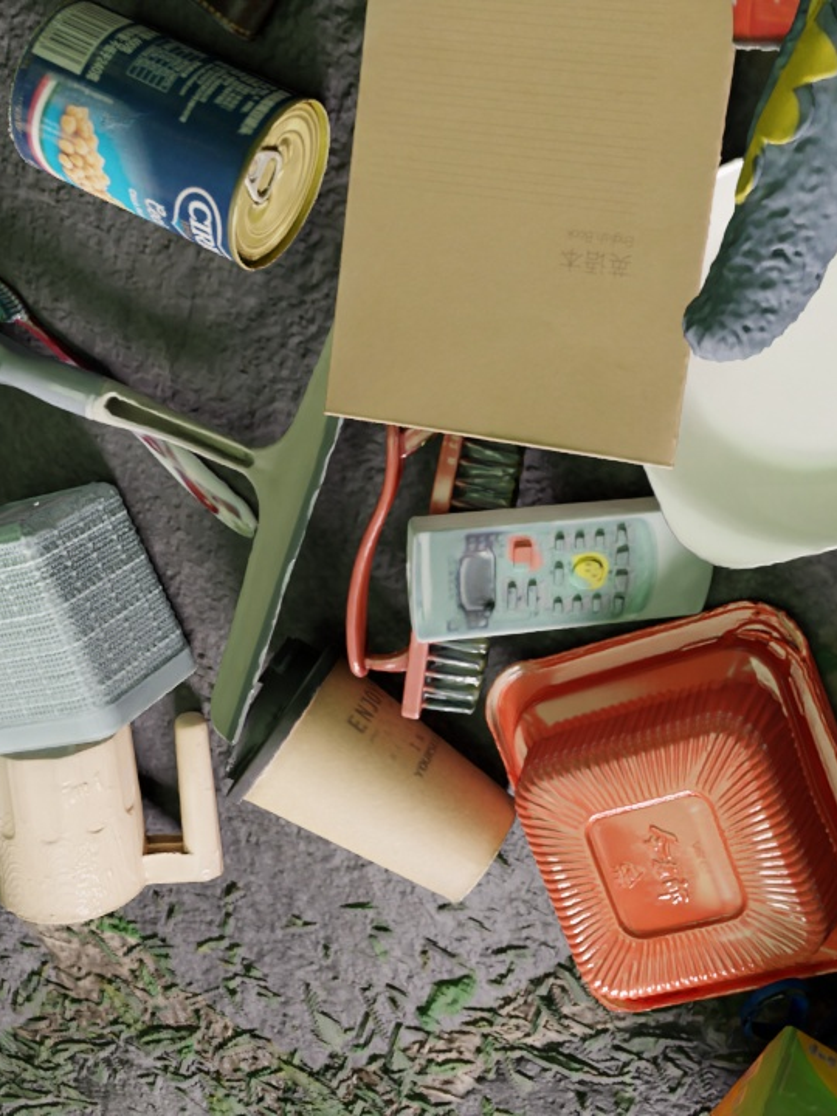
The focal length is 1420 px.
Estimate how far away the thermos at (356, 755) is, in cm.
70.9
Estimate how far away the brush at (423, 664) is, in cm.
65.3
